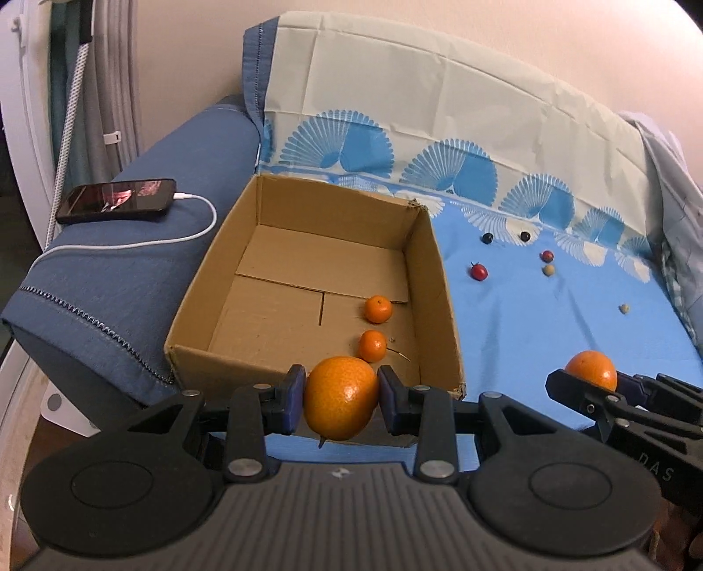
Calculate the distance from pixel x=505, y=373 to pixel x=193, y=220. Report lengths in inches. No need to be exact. 20 in.
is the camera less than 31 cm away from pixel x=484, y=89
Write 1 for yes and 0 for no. 0
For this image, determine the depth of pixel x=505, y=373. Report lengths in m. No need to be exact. 0.46 m.
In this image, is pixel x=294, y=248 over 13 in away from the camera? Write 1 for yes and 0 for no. 1
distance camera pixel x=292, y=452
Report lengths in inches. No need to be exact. 13 in.
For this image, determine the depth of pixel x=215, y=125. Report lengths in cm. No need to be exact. 58 cm.
